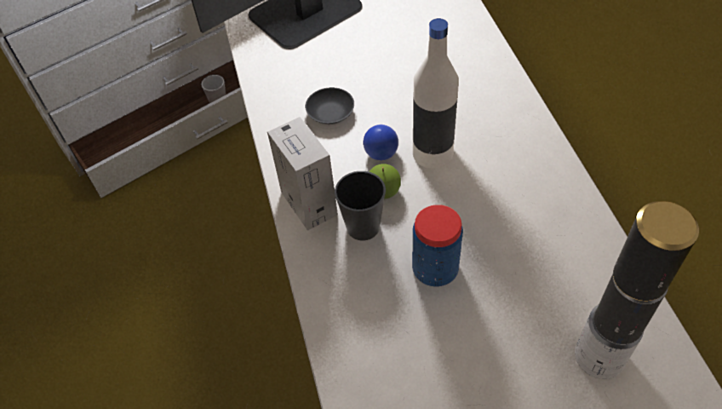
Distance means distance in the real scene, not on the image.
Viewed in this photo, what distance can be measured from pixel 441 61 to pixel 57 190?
1.51 meters

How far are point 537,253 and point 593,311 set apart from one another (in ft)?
0.66

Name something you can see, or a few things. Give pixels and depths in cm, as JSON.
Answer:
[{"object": "ball", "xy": [381, 142], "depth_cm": 126.6}, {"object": "cup", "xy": [361, 197], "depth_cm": 121.2}]

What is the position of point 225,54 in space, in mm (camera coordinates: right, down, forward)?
(-431, -477, 2238)

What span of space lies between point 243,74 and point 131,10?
2.135 ft

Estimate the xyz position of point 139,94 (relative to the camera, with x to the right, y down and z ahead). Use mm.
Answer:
(-670, -333, 2130)

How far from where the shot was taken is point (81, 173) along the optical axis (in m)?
2.20

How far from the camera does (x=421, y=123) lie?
1214 mm

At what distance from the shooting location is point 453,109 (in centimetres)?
119.4

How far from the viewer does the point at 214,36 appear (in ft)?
7.11

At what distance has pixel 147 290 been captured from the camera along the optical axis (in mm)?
1945

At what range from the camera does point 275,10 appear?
1582 mm

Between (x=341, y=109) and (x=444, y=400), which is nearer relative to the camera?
(x=444, y=400)

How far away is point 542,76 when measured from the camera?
93.10 inches

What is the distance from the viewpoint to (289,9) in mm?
1581

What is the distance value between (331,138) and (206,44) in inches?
38.70

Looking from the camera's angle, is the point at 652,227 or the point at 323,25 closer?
the point at 652,227
